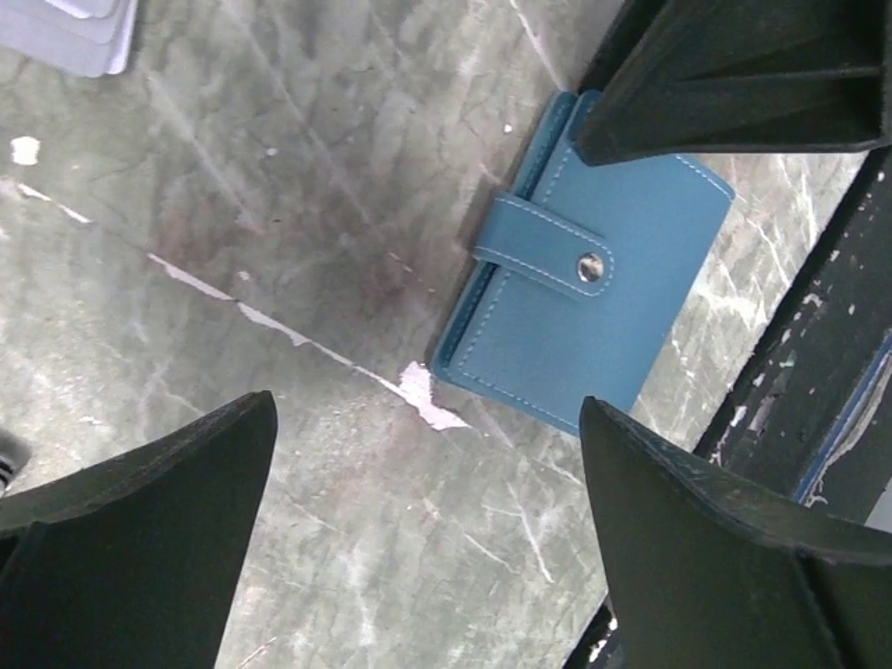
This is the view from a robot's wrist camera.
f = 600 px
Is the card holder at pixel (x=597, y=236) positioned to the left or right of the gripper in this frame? Looks like right.
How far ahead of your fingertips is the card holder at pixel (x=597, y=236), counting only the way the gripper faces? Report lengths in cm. 7.0 cm along the approach axis.
